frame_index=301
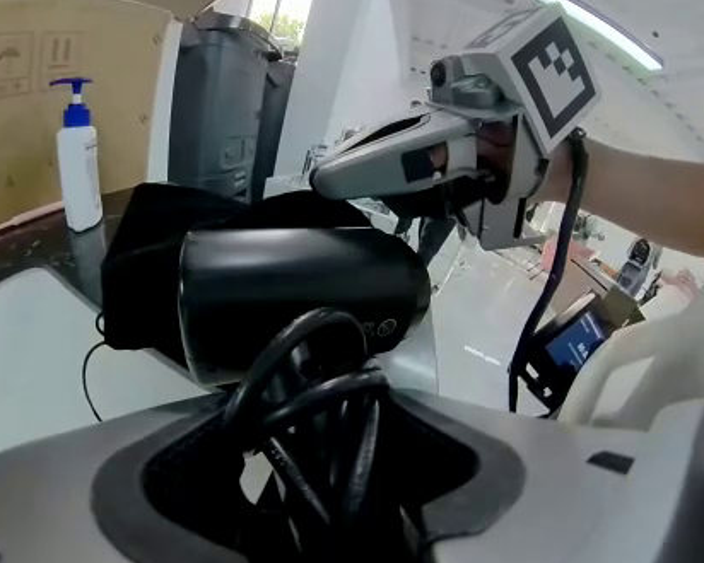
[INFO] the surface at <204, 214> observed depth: 31.0cm
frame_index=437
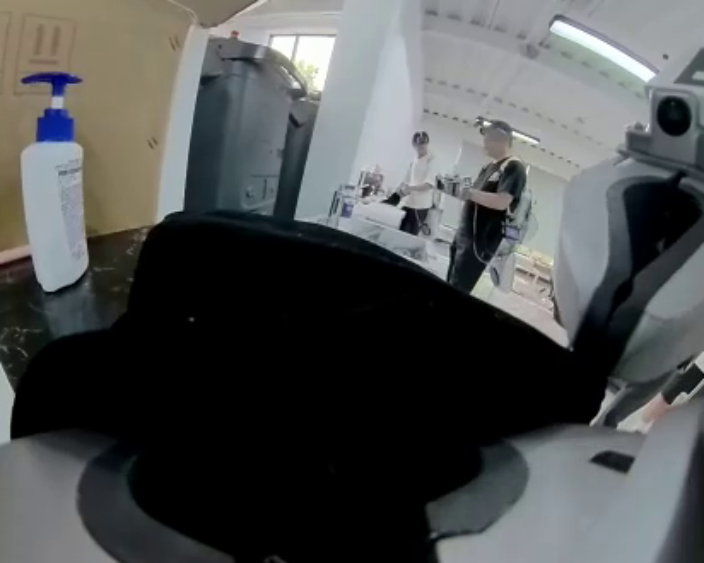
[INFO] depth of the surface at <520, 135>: 388.4cm
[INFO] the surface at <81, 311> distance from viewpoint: 12.4cm
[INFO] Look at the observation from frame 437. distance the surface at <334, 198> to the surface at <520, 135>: 481.8cm
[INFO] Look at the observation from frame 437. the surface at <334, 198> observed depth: 93.4cm
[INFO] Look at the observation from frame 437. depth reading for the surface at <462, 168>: 444.4cm
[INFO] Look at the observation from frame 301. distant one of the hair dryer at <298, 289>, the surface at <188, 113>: the surface at <188, 113>
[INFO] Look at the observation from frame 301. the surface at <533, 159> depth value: 13.1cm
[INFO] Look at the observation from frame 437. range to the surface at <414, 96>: 389.6cm
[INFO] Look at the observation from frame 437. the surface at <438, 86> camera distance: 367.3cm
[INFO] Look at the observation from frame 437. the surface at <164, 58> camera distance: 18.1cm
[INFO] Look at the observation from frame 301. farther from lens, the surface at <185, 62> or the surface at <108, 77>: the surface at <185, 62>
